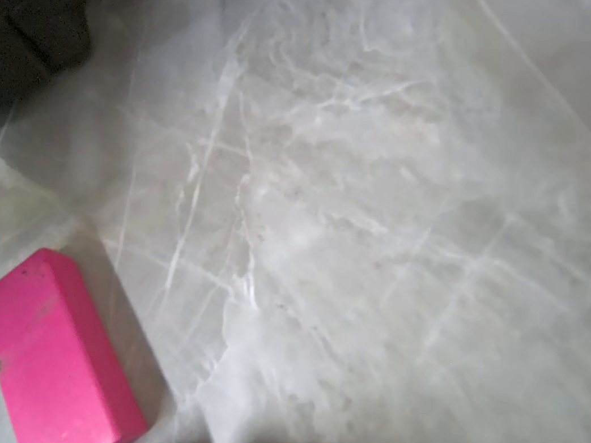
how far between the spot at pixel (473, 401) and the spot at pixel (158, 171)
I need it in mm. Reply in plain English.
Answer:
The distance is about 112 millimeters.
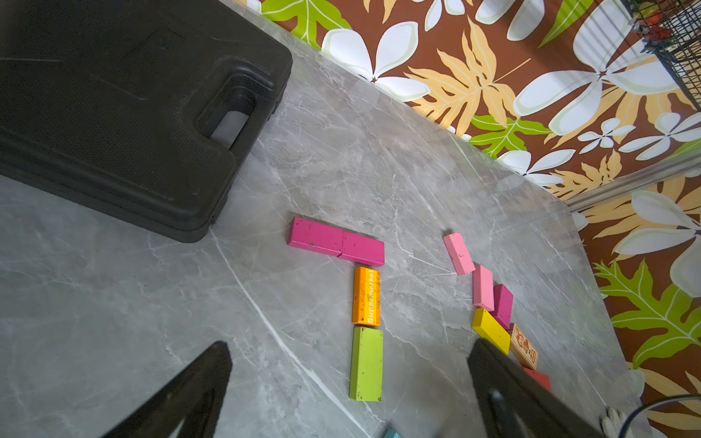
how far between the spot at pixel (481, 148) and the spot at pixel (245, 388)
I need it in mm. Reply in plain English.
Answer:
The distance is about 662 millimeters.
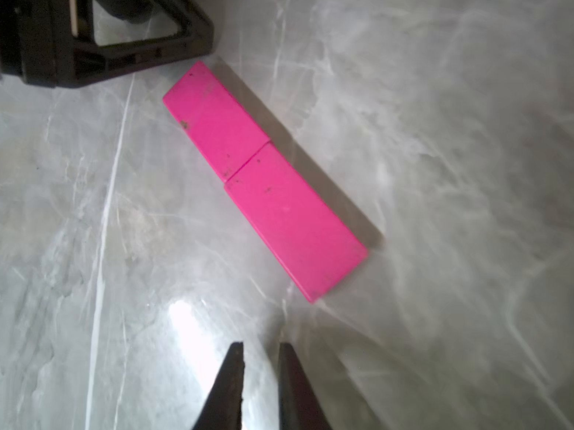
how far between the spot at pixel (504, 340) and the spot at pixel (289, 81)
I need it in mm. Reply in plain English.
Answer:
The distance is about 134 millimeters.
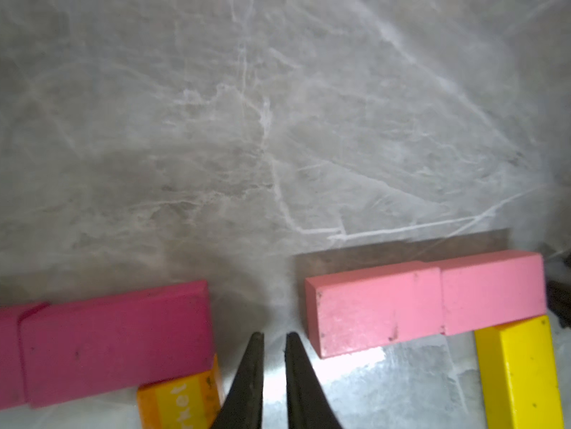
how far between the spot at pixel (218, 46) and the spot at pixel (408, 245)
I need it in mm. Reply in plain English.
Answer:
The distance is about 127 millimeters.
